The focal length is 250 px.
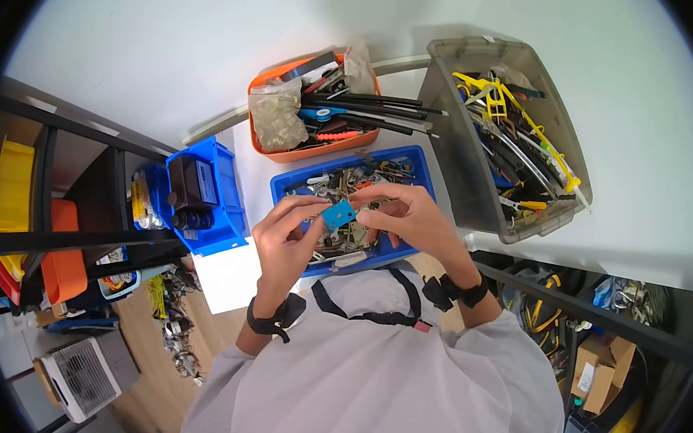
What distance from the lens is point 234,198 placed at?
721 millimetres

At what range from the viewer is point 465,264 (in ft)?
0.963

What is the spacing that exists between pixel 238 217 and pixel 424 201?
1.894 feet

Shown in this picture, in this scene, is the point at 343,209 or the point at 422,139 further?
the point at 422,139

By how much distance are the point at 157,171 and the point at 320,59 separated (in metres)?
0.771

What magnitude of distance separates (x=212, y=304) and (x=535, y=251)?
1.208 meters

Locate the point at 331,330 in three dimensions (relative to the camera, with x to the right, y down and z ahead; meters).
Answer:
(-0.025, 0.184, 0.371)

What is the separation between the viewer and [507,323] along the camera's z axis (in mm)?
320

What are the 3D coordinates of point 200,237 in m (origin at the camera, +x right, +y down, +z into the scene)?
(-0.495, 0.068, 0.741)

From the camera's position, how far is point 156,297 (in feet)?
4.600

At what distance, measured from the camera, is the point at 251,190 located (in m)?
0.746

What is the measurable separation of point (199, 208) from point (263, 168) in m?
0.241

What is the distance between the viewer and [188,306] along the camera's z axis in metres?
1.493

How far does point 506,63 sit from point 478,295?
2.171ft

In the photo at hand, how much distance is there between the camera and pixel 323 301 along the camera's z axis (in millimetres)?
511

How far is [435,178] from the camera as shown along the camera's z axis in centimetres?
73.2

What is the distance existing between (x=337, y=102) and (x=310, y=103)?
3.47 inches

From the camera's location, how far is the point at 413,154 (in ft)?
2.253

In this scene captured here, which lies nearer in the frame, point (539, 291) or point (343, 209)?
point (343, 209)

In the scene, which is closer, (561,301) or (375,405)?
(375,405)

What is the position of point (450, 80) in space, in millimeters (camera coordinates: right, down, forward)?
(218, -292, 439)

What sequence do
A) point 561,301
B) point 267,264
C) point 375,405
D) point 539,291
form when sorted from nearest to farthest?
1. point 375,405
2. point 267,264
3. point 561,301
4. point 539,291

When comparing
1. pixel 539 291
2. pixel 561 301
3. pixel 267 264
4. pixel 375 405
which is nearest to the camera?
pixel 375 405
